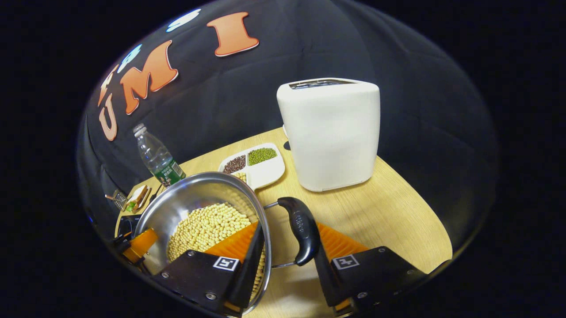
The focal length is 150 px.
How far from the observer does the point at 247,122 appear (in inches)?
21.13

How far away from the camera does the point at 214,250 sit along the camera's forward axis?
78mm

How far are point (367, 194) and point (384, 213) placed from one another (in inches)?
1.75

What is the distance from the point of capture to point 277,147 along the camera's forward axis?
372mm

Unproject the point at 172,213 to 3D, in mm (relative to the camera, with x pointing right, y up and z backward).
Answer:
(-227, -119, -203)

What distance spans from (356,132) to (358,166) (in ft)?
0.185

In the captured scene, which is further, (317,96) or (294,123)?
(294,123)

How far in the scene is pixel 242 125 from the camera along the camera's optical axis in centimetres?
54.2

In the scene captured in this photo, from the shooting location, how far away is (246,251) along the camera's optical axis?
0.083 meters

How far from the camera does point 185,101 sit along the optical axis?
41.3 centimetres

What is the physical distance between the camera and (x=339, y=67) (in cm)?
42.2

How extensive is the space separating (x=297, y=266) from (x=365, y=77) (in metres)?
0.727

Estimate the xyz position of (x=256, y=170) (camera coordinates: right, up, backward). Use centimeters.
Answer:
(-5.6, -1.9, -28.7)

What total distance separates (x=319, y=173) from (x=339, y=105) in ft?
0.324

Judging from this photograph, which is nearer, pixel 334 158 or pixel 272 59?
pixel 334 158

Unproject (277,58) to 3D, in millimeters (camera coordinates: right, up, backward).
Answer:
(-25, 446, -400)

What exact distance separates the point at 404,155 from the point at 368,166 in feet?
1.632

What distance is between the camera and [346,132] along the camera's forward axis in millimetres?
140

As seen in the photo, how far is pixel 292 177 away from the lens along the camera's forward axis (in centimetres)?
26.0

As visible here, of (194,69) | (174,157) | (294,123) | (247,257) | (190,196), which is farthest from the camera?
(174,157)

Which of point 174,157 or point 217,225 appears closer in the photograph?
point 217,225

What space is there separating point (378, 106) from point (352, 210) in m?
0.154

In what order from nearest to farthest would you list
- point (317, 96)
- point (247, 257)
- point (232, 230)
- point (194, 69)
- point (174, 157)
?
point (247, 257) → point (317, 96) → point (232, 230) → point (194, 69) → point (174, 157)
